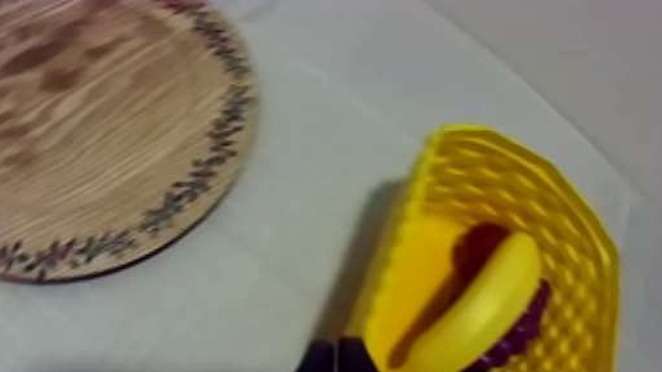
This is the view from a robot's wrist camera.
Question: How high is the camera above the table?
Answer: 312 millimeters

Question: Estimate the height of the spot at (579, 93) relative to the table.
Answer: 36 millimeters

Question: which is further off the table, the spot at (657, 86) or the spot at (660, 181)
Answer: The spot at (657, 86)

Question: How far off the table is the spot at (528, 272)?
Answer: 79 millimeters

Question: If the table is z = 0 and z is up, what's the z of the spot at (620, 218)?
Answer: 0 millimeters

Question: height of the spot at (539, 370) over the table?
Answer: 36 millimeters

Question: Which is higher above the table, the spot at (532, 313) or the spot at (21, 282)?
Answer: The spot at (532, 313)

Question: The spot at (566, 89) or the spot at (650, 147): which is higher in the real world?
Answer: The spot at (650, 147)

